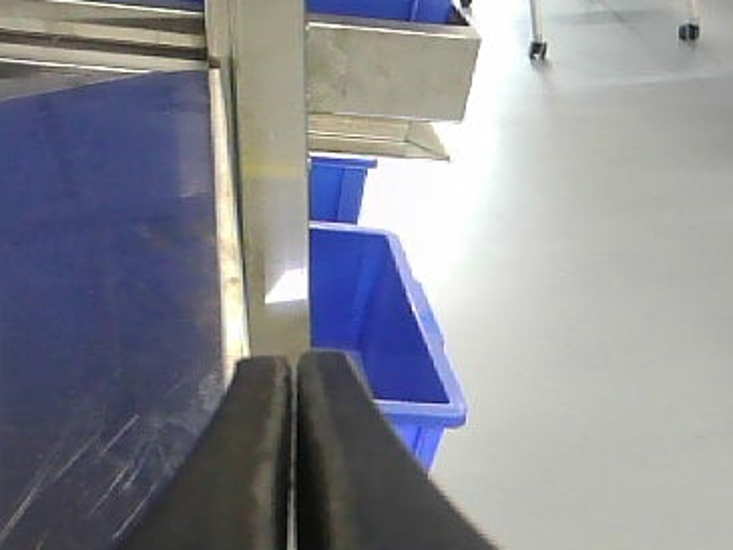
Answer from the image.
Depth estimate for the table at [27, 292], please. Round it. 0.4 m
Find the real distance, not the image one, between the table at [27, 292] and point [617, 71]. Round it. 2.5 m
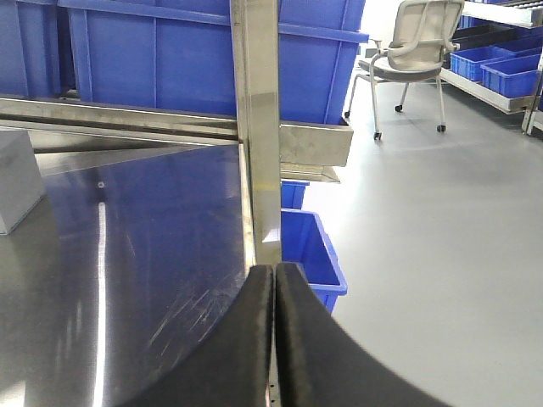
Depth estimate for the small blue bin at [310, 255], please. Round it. 1.2 m
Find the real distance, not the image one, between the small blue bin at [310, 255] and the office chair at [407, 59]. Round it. 2.0 m
